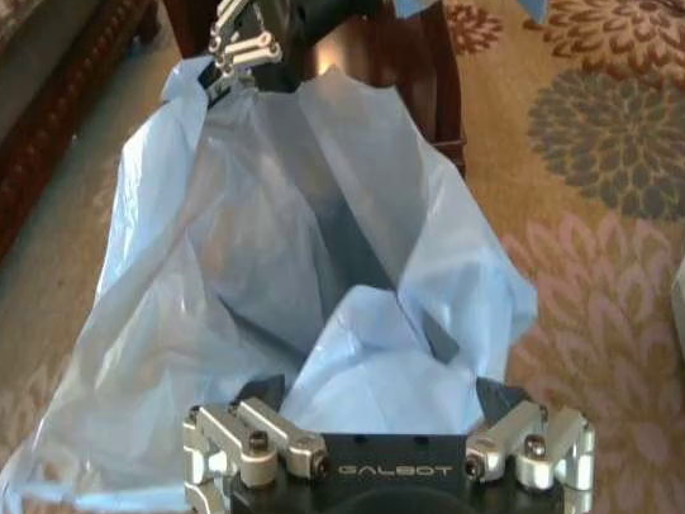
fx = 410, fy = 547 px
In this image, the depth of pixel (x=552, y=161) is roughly 29 inches.
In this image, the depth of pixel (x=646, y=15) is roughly 37 inches.
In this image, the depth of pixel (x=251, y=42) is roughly 15 inches.
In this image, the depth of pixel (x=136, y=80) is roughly 45 inches.
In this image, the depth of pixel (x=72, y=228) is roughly 33 inches.
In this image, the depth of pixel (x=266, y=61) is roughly 15 inches.
